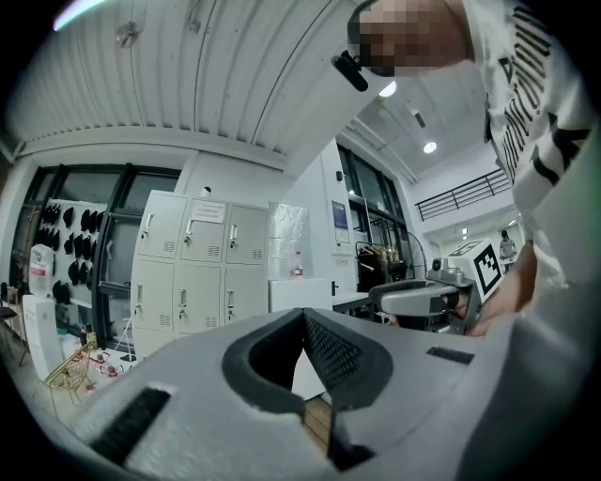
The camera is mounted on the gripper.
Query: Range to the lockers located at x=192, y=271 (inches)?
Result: Roughly 29.2 in from the viewpoint.
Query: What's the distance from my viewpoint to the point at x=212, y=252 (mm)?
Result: I'd say 832 mm.
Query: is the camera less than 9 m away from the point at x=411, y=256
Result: yep
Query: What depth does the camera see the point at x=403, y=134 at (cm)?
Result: It's 329.7 cm away.
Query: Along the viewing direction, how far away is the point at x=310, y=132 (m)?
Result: Somewhere near 1.250 m.
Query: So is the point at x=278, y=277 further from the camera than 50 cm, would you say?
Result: yep
